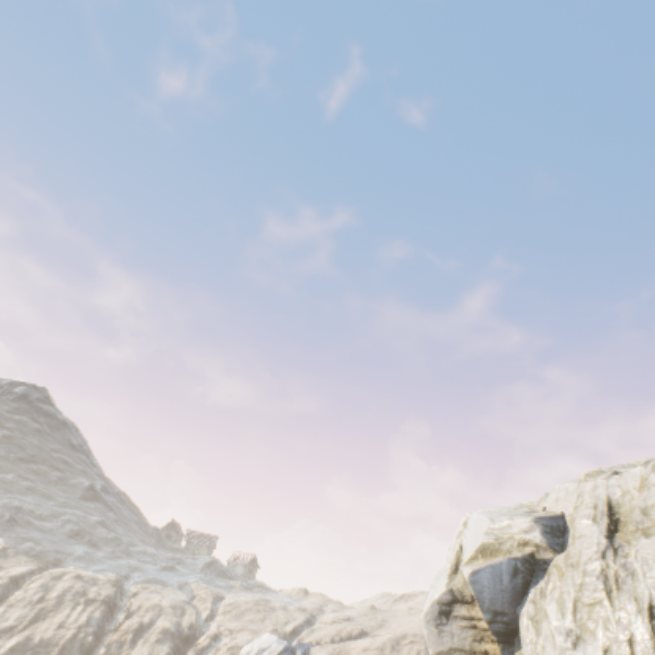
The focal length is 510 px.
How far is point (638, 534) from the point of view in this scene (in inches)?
748

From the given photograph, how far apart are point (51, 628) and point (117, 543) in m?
34.5

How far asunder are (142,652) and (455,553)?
27.2 meters

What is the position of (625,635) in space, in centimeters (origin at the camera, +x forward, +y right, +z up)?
(1642, 941, -997)

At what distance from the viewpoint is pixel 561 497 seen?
81.1 feet

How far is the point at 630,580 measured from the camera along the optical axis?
1763cm

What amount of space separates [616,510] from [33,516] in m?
69.8

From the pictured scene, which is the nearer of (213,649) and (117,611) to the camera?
(213,649)

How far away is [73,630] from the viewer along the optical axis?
3717cm

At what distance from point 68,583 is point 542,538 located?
143ft

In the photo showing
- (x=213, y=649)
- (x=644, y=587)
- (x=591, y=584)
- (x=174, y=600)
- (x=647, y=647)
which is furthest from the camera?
(x=174, y=600)

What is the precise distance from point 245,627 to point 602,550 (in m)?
37.9

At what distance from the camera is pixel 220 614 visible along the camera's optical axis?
1940 inches

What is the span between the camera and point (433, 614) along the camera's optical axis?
2526 centimetres

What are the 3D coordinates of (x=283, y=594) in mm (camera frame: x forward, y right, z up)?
(68489, -6603, -38574)

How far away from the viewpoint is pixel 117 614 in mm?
43746

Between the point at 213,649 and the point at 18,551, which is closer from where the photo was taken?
the point at 213,649

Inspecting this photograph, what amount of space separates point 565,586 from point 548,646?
237 centimetres

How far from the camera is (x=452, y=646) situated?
24.2 m

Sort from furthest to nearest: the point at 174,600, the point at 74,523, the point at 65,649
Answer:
the point at 74,523, the point at 174,600, the point at 65,649

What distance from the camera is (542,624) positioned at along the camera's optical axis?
19958 millimetres

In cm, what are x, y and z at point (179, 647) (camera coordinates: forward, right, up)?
(3967, -1286, -2775)

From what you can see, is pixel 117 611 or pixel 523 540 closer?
pixel 523 540
